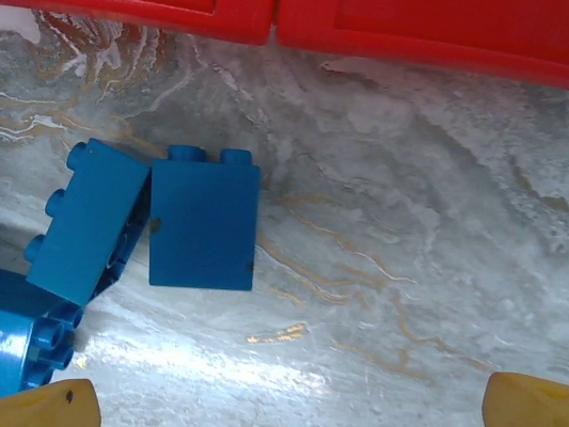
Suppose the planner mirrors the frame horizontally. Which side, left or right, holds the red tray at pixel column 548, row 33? Left.
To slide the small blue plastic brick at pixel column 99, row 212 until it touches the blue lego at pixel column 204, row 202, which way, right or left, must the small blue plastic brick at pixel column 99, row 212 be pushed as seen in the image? Right.
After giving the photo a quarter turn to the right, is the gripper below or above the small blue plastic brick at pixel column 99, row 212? Below.
